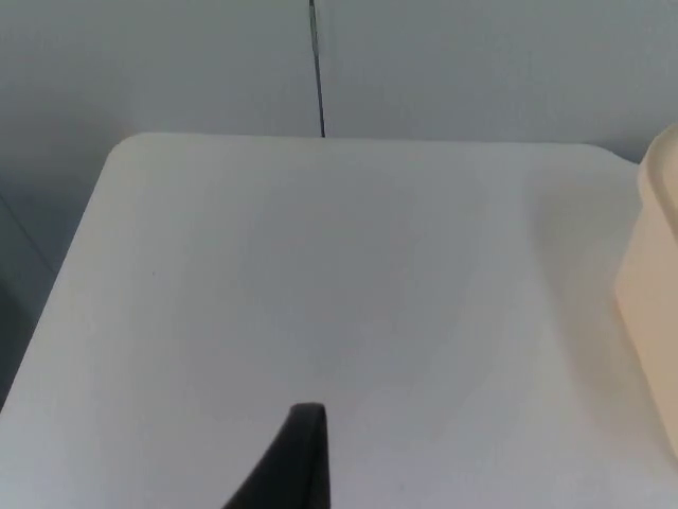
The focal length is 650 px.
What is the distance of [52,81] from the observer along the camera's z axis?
636 mm

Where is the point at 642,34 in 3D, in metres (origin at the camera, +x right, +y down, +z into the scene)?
(0.251, -0.194, 0.549)

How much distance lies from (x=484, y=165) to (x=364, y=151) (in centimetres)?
11.9

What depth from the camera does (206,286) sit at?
0.55m

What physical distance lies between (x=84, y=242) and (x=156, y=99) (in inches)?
6.38

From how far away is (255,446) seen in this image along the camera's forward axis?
46.0 centimetres

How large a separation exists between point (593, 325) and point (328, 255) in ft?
0.74

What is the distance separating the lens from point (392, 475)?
44.5 centimetres

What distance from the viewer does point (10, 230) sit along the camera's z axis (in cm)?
82.7

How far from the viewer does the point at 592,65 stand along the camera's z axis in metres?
0.58

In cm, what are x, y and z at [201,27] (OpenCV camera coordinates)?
(-12.4, -21.0, 57.6)

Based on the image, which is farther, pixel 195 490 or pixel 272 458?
pixel 195 490

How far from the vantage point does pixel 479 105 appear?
0.62 meters

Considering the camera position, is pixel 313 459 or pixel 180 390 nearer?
pixel 313 459

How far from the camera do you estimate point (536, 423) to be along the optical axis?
46.6 centimetres

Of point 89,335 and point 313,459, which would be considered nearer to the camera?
point 313,459

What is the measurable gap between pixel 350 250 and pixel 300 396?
147 mm
